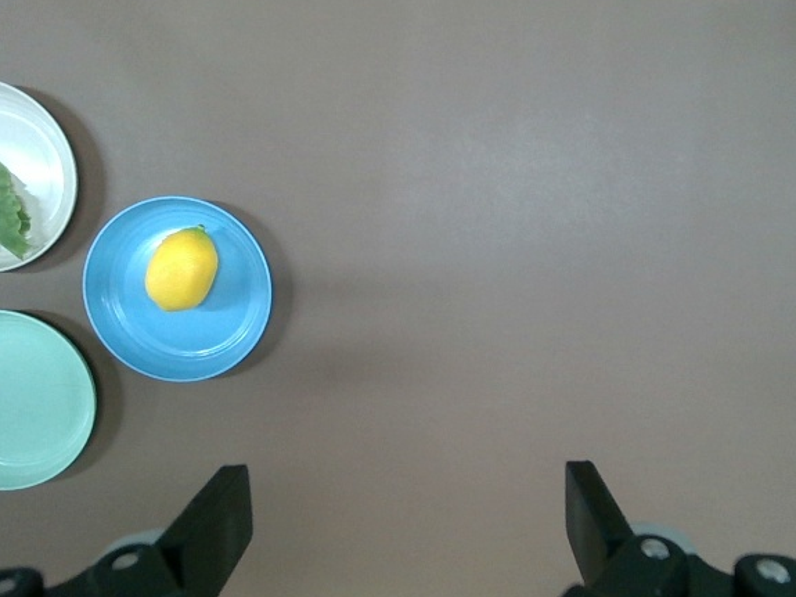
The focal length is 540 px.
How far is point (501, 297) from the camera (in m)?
0.600
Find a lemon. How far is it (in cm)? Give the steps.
Position in the image: (182, 269)
Opposite edges: (172, 234), (190, 308)
Span in the image = √((190 - 172)² + (308 - 234)²) = 76 px
True span ≈ 7.7 cm
Distance from the camera = focal length × true span / span in the image = 540 × 7.7 / 76 = 54.7 cm
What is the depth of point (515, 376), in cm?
60.9
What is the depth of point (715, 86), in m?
0.583
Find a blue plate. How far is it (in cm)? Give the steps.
Position in the image: (190, 345)
Opposite edges: (83, 289), (270, 289)
Span in the image = 270 - 83 = 187 px
True span ≈ 19.6 cm
Distance from the camera = focal length × true span / span in the image = 540 × 19.6 / 187 = 56.6 cm
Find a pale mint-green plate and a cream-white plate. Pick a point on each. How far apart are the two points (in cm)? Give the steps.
Pale mint-green plate: at (46, 384), depth ≈ 58.2 cm
Cream-white plate: at (33, 147), depth ≈ 55.6 cm
Gap in the image plane ≈ 25.4 cm
Depth gap = 58.2 - 55.6 = 2.6 cm
Distance = √(gap in the image plane² + depth gap²) = √(25.4² + 2.6²) = 25.5 cm
